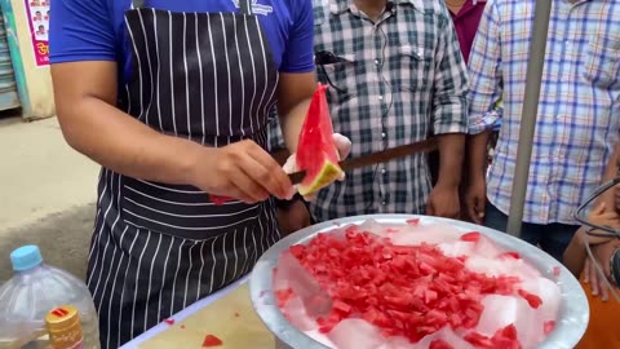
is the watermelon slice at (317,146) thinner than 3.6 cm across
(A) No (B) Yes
(A) No
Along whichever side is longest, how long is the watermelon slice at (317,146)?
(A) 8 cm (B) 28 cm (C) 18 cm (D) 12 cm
(C) 18 cm
